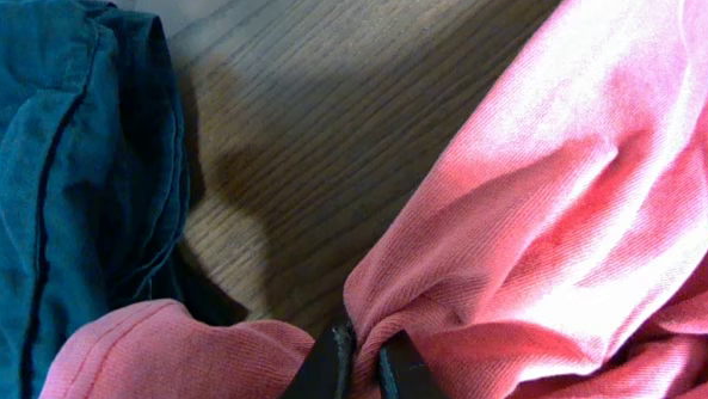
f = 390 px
(1) What distance is the spot at pixel (652, 148) from the camera at?
Solution: 14.7 centimeters
(2) Figure out the depth difference between the spot at pixel (284, 45) and the closer spot at pixel (38, 204)
Solution: 8.9 centimeters
(3) Along the viewing direction, how far away is the spot at pixel (25, 270)?
Solution: 12.2 centimeters
(4) What's the length of the vector from the spot at pixel (701, 86) to the spot at pixel (38, 204)?
Solution: 24.9 centimeters
(5) Tell me: the spot at pixel (327, 8) or the spot at pixel (701, 86), which is nearer the camera?
Solution: the spot at pixel (701, 86)
(6) If you measured straight from the spot at pixel (284, 45) to the spot at pixel (183, 206) with a ruler, what would you get?
Solution: 10.1 centimeters
(7) How far are the spot at pixel (327, 8) and the spot at pixel (652, 148) from each other?
Solution: 16.6 centimeters
